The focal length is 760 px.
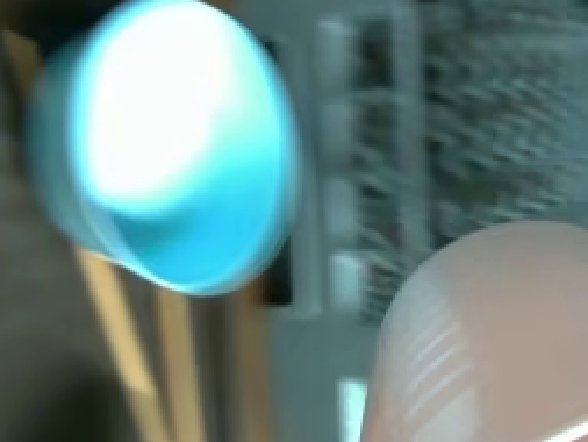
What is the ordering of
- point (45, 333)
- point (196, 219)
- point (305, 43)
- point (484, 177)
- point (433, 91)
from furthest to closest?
point (484, 177) → point (433, 91) → point (305, 43) → point (196, 219) → point (45, 333)

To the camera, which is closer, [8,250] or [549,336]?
[549,336]

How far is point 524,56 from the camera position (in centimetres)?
65.2

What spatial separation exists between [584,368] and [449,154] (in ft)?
1.680

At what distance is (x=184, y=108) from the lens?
0.363 metres

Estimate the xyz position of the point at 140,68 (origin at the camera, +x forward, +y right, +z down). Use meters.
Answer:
(0.347, -0.068, -0.067)

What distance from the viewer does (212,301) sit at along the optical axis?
1.314 ft

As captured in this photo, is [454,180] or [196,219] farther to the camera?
[454,180]

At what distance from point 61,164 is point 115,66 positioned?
0.071 meters

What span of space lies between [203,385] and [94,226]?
14.2 cm

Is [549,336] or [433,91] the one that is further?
[433,91]

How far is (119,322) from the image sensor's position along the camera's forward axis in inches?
13.90

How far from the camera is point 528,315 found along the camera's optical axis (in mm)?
90

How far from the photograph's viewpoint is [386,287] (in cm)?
38.4

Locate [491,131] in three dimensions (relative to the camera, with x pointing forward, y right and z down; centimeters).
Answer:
(62.0, 16.4, -7.4)

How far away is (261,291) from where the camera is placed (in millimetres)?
430

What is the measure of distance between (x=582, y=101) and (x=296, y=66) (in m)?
0.442

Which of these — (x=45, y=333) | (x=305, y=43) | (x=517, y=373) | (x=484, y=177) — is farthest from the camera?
(x=484, y=177)

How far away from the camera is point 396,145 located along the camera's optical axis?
36.4 cm

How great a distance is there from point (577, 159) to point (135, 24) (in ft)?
1.782

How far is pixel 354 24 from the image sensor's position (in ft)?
1.204

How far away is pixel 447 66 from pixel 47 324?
0.361 meters

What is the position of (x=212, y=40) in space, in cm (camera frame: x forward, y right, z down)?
(34.3, -3.5, -7.9)
